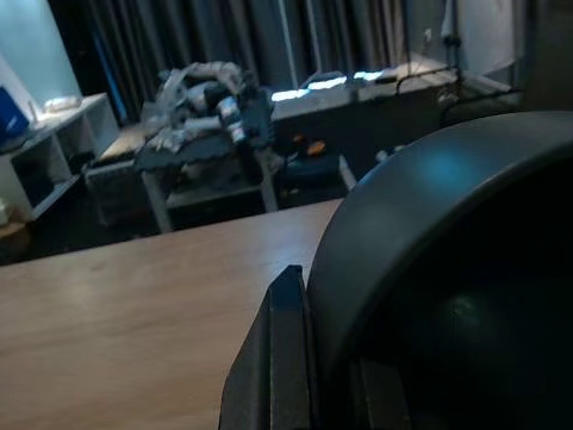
pixel of the dark round bowl - [474, 295]
pixel [263, 326] depth value - 8.0 cm
far object pixel [225, 120] vs pixel [510, 172] - Pixel [225, 120]
